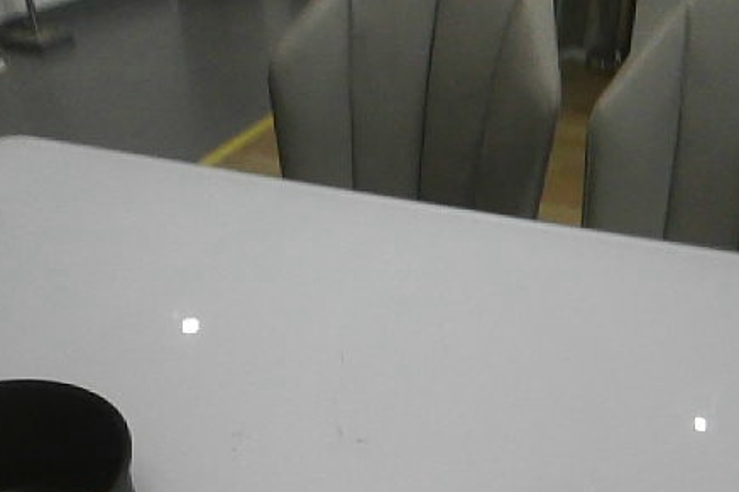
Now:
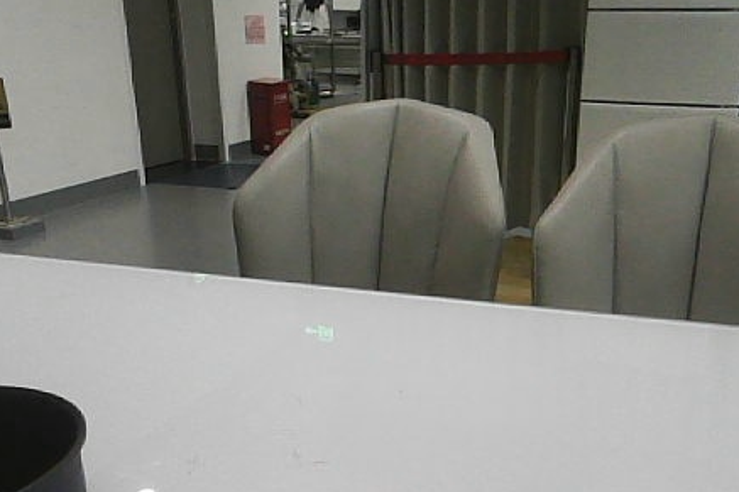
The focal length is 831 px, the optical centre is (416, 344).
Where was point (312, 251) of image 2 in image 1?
[352, 123]
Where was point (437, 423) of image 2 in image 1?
[479, 389]
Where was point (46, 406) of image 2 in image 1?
[89, 406]
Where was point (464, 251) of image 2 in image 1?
[513, 128]
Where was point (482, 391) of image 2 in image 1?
[527, 346]
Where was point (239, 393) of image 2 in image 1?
[279, 342]
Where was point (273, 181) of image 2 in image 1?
[310, 36]
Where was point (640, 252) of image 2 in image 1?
[704, 136]
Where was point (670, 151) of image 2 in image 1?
out of view
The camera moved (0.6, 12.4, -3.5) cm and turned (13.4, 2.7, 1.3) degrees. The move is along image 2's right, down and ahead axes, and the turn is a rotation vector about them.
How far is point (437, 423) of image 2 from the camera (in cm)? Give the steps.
Same point in image 1: (479, 389)
Lens distortion: small
With the camera's turn undone = (479, 389) rotated by (-13.4, -2.7, -1.3) degrees = (445, 589)
Disparity in y = 589 - 423 = 166 px
Pixels from centre = 589 - 344 = 245 px
Depth = (focal length * move down - pixels from centre * move ahead) / disparity = (831 * 12.4 - 245 * (-3.5)) / 166 = (10304.4 - (-857.5)) / 166 = 11161.9 / 166 = 67.2 cm
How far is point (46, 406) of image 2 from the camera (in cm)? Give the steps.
Same point in image 1: (89, 406)
Lens distortion: small
With the camera's turn undone = (89, 406) rotated by (-13.4, -2.7, -1.3) degrees = (29, 621)
Disparity in y = 621 - 406 = 215 px
Pixels from centre = 621 - 344 = 277 px
Depth = (focal length * move down - pixels from centre * move ahead) / disparity = (831 * 12.4 - 277 * (-3.5)) / 215 = (10304.4 - (-969.5)) / 215 = 11273.9 / 215 = 52.4 cm
